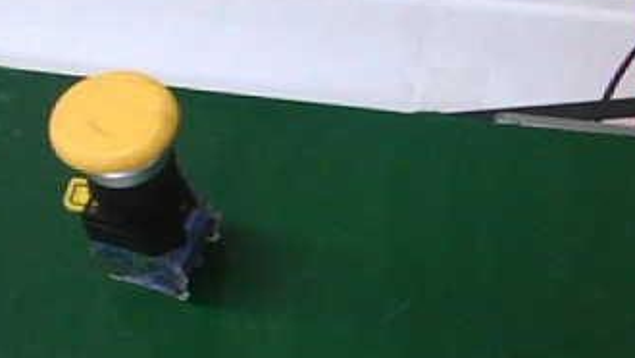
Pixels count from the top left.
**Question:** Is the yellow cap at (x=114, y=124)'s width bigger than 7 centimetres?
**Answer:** no

